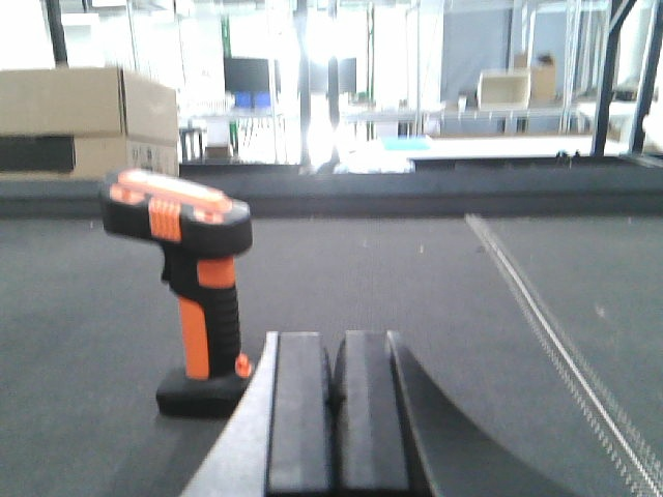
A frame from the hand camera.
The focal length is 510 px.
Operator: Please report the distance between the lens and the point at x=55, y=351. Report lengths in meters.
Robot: 0.517 m.
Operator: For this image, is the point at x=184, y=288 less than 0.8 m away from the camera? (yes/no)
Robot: Yes.
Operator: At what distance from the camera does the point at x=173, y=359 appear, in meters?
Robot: 0.491 m.
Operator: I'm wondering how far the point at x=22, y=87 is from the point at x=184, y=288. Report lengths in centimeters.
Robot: 88.0 cm.
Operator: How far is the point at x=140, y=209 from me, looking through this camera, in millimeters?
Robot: 346 mm.
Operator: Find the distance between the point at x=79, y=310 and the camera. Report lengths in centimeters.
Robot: 61.2 cm.
